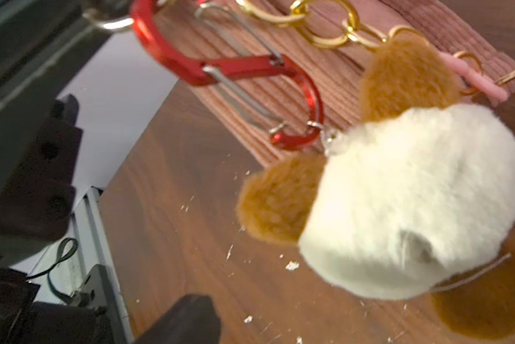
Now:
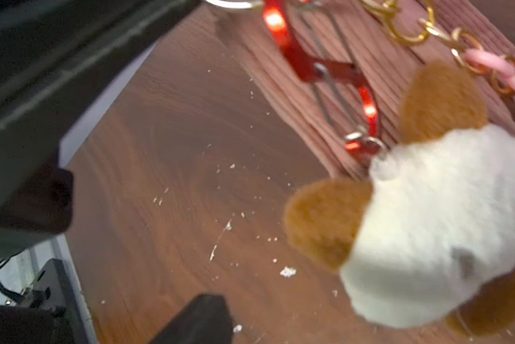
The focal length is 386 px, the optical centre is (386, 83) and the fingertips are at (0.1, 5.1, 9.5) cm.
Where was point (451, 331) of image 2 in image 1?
[430, 313]
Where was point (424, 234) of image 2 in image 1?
[367, 213]
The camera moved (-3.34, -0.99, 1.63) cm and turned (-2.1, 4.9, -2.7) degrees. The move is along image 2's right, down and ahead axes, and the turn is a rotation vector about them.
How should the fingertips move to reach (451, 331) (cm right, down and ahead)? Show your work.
Match in image 1: (430, 313)
Lens distortion: small
Corrected for the turn = (430, 313) rotated by (2.1, -4.9, 2.7) degrees = (386, 294)
Shift in x = 386 - 451 = -65 px
Pixels from centre = 386 - 386 = 0 px
Depth = (focal length * move right - pixels from centre * move ahead) / shift = (386 * (-3.34) - 0 * 1.63) / (-65) = (-1289.24 - 0) / (-65) = -1289.24 / (-65) = 19.8 cm
Right of the camera ≈ 3.3 cm
Down from the camera ≈ 11.9 cm
From the fingertips = (right, down, depth) - fingertips = (3.3, 11.9, 19.8) - (0.1, 5.1, 9.5) = (3.2, 6.8, 10.3) cm
Would the fingertips close on that exact spot? no
